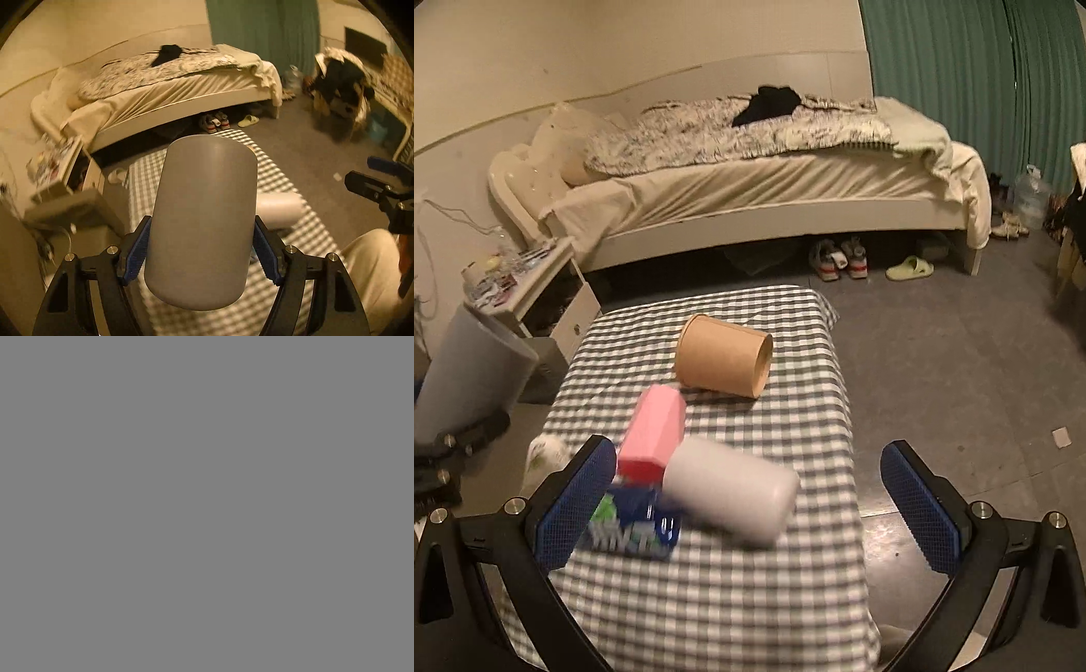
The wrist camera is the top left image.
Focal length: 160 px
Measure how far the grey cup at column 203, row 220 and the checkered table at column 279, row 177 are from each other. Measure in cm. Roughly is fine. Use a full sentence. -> Measured in 3D, the distance from the grey cup at column 203, row 220 to the checkered table at column 279, row 177 is 34 cm.
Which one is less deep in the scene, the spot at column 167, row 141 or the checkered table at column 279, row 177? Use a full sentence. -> Of the spot at column 167, row 141 and the checkered table at column 279, row 177, the camera is closer to the checkered table at column 279, row 177.
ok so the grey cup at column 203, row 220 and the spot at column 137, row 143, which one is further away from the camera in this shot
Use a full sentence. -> Of the grey cup at column 203, row 220 and the spot at column 137, row 143, the more remote from the camera is the spot at column 137, row 143.
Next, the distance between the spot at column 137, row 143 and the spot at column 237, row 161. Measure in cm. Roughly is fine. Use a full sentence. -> The vector from the spot at column 137, row 143 to the spot at column 237, row 161 has a length of 157 cm.
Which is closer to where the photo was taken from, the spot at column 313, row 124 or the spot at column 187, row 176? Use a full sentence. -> Comparing how far the spot at column 313, row 124 and the spot at column 187, row 176 are from the camera, the nearer is the spot at column 187, row 176.
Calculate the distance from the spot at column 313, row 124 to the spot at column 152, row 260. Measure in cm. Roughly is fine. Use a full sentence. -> In the real scene, the spot at column 313, row 124 and the spot at column 152, row 260 are separated by 192 cm, point to point.
